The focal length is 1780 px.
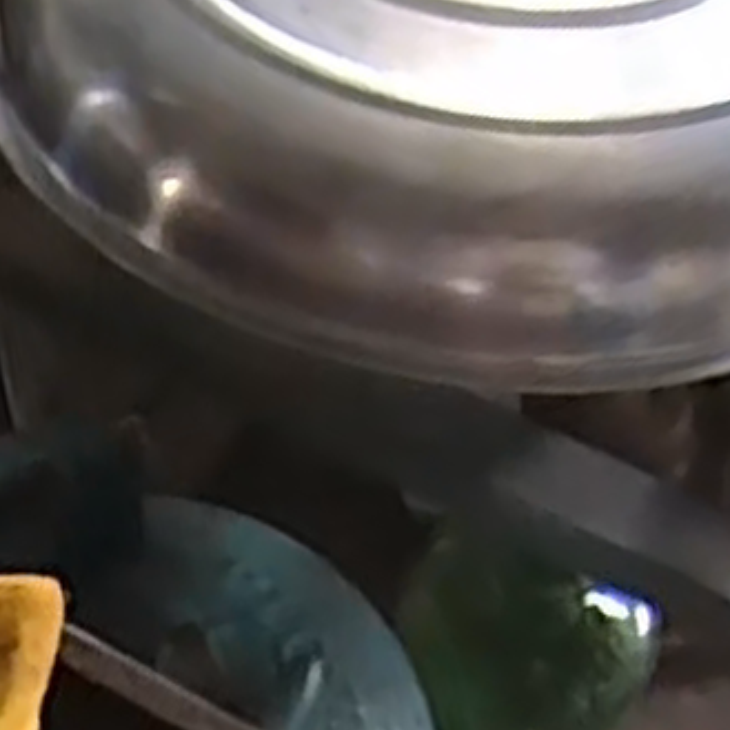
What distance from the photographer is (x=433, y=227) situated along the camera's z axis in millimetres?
796

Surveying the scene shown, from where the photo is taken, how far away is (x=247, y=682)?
80.4cm

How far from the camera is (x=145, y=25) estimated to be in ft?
2.490

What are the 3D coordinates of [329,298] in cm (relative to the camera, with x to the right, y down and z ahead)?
(-1.5, -2.8, 75.5)

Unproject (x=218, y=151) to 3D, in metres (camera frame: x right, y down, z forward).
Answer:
(-0.064, -0.093, 0.778)

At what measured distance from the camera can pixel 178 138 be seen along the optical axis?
76.9 centimetres

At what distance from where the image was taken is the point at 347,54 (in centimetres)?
71.2

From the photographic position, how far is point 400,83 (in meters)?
0.715

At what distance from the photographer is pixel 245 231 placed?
30.32 inches

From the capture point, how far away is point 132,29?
759 mm

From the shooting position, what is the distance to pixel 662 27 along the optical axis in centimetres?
73.1

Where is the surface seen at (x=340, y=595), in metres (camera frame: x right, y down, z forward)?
(-0.013, 0.116, 0.896)
